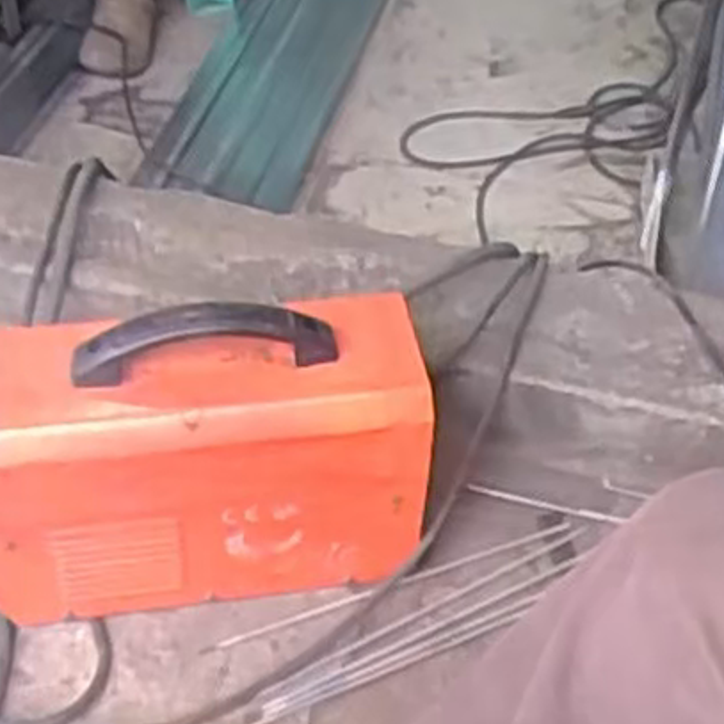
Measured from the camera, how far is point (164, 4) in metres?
1.981

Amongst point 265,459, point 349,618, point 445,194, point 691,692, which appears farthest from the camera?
point 445,194

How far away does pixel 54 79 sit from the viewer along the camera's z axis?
1.887m

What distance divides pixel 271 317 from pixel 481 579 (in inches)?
11.65

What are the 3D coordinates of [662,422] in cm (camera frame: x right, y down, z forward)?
(23.8, 4.8, 97.5)

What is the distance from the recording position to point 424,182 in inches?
70.33

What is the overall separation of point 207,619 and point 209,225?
0.362 meters

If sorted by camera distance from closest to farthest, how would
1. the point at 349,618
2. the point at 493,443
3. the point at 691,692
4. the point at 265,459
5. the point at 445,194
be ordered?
the point at 691,692 → the point at 265,459 → the point at 349,618 → the point at 493,443 → the point at 445,194

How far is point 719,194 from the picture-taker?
1.295 m

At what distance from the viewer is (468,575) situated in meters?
0.981

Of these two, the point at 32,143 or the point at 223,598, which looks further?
the point at 32,143

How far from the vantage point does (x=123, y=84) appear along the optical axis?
6.214 feet

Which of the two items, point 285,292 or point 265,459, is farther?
point 285,292

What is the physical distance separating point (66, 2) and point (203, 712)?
4.786 ft

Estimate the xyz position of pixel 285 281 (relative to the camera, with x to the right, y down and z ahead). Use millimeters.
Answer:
(-68, -71, 1070)

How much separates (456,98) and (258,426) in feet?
4.055

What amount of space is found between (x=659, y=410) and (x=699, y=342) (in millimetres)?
86

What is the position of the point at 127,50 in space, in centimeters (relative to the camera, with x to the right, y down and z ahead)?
(-37.1, -49.2, 188.4)

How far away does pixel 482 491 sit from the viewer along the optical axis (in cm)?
102.1

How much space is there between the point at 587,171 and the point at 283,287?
0.871 m

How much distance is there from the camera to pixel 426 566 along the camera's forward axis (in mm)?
981

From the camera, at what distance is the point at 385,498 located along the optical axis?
2.949 feet

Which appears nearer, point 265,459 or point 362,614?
point 265,459
